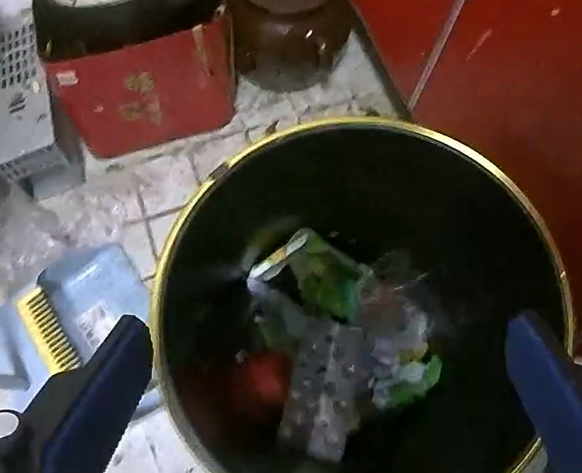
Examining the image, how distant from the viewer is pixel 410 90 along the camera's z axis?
28.26 inches

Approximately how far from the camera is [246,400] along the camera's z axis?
0.42 metres

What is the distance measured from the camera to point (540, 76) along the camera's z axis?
0.43m

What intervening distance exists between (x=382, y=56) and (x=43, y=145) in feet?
1.77

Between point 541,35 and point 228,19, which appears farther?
point 228,19

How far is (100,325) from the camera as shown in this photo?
2.375 feet

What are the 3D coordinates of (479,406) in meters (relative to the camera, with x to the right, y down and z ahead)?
(0.137, 0.129, 0.346)

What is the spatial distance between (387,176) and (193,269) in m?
0.15

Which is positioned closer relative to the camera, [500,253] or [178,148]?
[500,253]

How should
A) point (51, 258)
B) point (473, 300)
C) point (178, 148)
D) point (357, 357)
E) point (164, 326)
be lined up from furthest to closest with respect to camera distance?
point (178, 148) → point (51, 258) → point (357, 357) → point (473, 300) → point (164, 326)

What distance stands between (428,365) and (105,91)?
1.786ft

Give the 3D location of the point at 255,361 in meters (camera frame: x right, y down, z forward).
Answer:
(-0.031, 0.108, 0.432)

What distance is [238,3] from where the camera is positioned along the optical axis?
28.27 inches

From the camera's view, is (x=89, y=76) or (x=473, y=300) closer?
(x=473, y=300)

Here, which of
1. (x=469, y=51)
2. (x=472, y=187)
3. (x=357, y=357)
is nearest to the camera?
(x=472, y=187)

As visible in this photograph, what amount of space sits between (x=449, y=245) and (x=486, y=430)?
0.483 feet

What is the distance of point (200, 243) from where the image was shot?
1.034ft

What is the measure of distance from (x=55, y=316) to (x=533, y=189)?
652 millimetres

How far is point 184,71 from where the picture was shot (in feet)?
2.23

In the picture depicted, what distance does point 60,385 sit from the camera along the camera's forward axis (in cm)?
8.9

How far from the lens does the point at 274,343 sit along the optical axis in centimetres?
44.5

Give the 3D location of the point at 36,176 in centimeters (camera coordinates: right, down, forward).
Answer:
(-41.7, -8.8, 75.9)

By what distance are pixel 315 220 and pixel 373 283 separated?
8.9 cm
